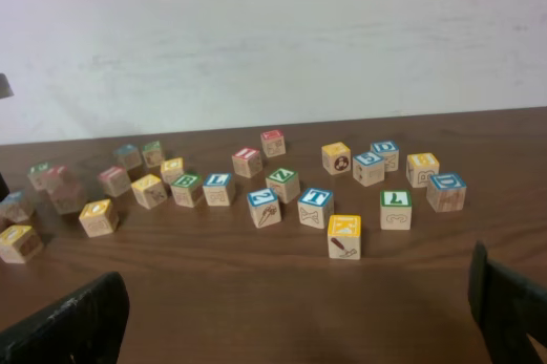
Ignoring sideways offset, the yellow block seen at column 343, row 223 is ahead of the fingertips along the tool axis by 0.203 m.
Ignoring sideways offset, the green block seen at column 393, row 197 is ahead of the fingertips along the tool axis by 0.237 m.
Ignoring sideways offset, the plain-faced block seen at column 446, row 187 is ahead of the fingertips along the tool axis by 0.246 m.
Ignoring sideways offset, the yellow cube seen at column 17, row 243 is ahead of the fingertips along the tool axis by 0.228 m.
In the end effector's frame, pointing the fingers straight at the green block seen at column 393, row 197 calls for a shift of 0.104 m right and 0.096 m down.
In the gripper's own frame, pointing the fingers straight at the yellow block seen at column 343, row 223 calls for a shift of 0.049 m right and 0.107 m down.
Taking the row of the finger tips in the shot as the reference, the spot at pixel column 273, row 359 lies below it.
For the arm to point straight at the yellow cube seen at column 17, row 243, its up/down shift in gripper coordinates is 0.151 m down.
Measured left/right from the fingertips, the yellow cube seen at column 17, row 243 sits 0.299 m left.
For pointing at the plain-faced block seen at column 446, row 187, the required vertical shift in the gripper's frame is down.
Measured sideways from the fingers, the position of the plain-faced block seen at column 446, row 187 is 0.161 m right.
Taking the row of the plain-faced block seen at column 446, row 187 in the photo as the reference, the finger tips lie below it.
